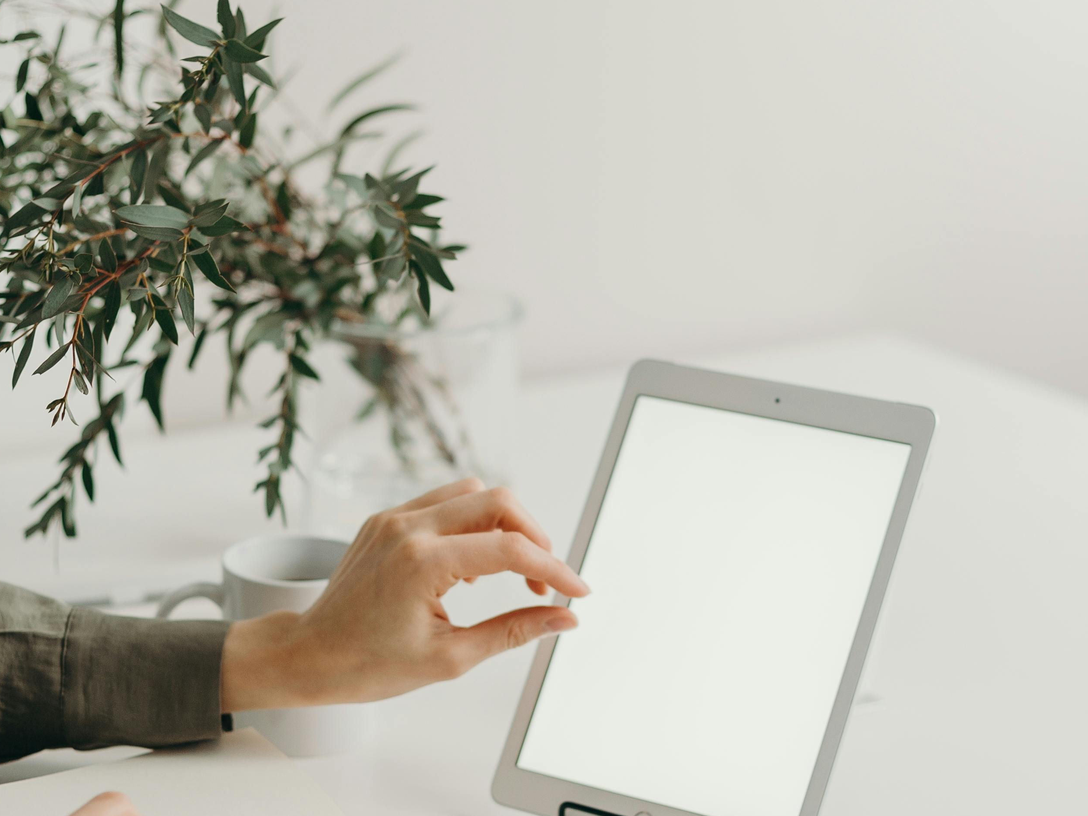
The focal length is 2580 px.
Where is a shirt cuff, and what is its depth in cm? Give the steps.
Position in the image: (140, 680)
Endpoints: (61, 683), (221, 674)
Span in the image = √((221 − 61)² + (683 − 674)²) = 160 px
True span ≈ 7.5 cm
Distance from the camera = focal length × true span ÷ span in the image = 2580 × 7.5 ÷ 160 = 120.9 cm
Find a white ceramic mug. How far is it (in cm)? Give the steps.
Position in the image: (265, 593)
Endpoints: (253, 538), (324, 757)
Span in the image = √((324 − 253)² + (757 − 538)²) = 230 px
True span ≈ 11.5 cm
Distance from the camera = focal length × true span ÷ span in the image = 2580 × 11.5 ÷ 230 = 129.0 cm
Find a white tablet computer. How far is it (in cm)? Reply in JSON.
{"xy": [715, 615], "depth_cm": 122.0}
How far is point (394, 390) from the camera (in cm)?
151.5
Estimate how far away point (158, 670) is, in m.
1.206
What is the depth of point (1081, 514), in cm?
161.4
